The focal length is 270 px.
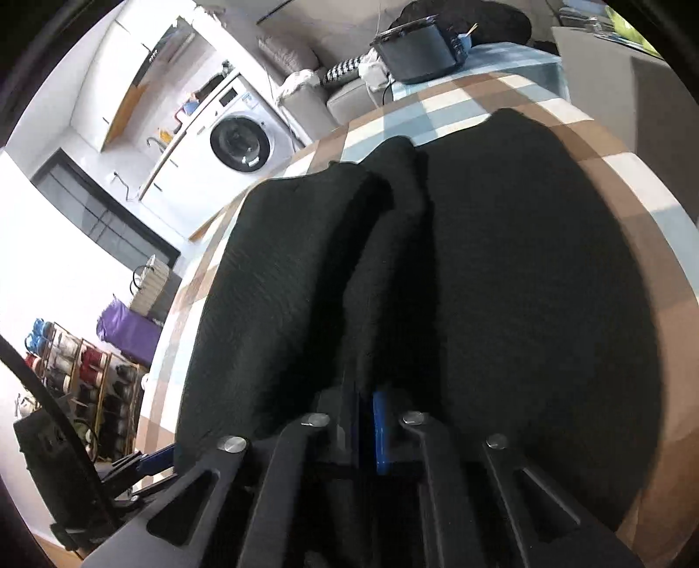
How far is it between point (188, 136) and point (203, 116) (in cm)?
26.1

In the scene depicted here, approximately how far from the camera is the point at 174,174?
183.7cm

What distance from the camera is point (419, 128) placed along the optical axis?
28.8cm

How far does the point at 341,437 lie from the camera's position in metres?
0.075

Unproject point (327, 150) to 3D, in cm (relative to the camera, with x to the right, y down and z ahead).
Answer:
(-5.6, -25.9, 40.8)

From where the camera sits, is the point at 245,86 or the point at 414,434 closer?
the point at 414,434

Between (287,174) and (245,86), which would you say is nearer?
(287,174)

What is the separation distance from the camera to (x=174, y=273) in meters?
1.390

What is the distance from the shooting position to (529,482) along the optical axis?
51 mm

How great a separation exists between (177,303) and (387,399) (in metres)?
0.505

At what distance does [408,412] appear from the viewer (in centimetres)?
8.8

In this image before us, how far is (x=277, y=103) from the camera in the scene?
1.158m

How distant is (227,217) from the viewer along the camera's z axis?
1.714ft

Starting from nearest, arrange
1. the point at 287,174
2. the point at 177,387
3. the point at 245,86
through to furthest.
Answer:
the point at 177,387
the point at 287,174
the point at 245,86

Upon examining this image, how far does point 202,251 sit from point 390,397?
0.557 meters

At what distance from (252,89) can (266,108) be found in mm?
181

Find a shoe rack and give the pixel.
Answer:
[83,380]

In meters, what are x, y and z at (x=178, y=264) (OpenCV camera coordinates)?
(-2.040, -0.404, 2.498)
